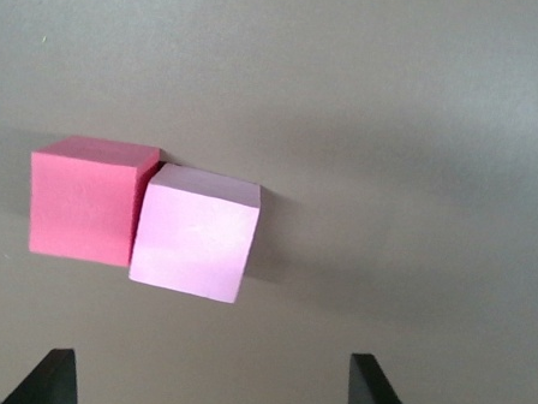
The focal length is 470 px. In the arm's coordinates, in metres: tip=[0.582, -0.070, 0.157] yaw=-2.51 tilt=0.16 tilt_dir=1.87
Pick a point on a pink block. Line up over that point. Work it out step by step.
Pink block: at (88, 180)
Where the gripper would land: (233, 267)
Gap right in the image ≈ -0.079 m
Gap up in the image ≈ 0.051 m
Image right, in the arm's axes = (cos(yaw), sin(yaw)) = (cos(-2.51), sin(-2.51)) = (-0.807, -0.590)
Image up, in the arm's axes = (-sin(yaw), cos(yaw)) = (0.590, -0.807)
Move = gap right × image right + gap up × image up = -0.079 × (-0.807, -0.590) + 0.051 × (0.590, -0.807) = (0.094, 0.005) m
New position = tip + move = (0.582, -0.070) + (0.094, 0.005) = (0.676, -0.065) m
Distance to move = √(0.094² + 0.005²) = 0.094 m
Lined up before moving (within 0.02 m)? 0.094 ≥ 0.02, so no
